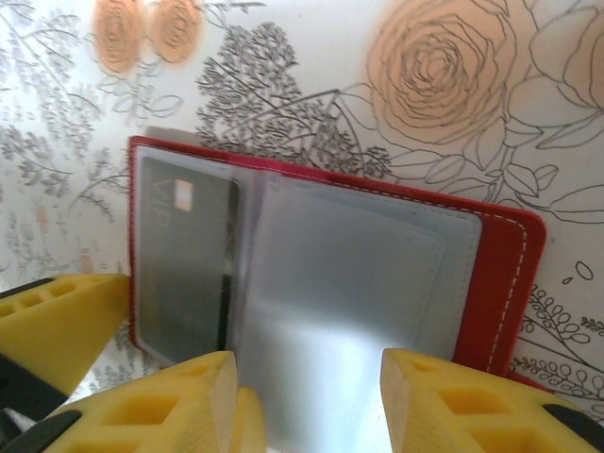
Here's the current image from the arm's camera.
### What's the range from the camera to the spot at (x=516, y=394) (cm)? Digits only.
6.6

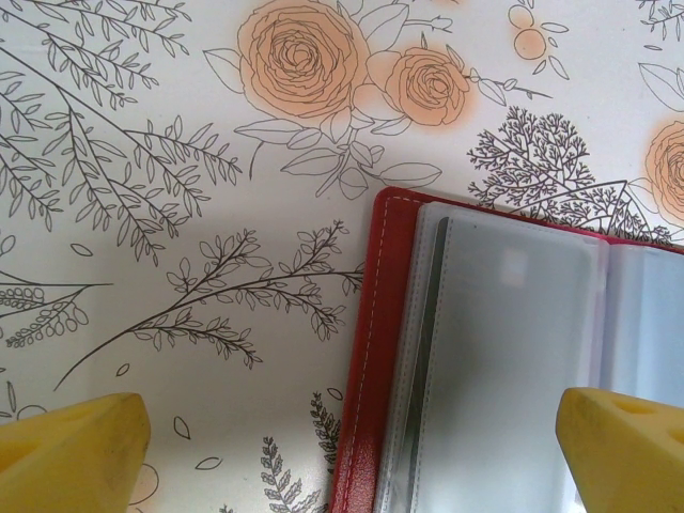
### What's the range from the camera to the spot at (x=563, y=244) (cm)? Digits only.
13.1

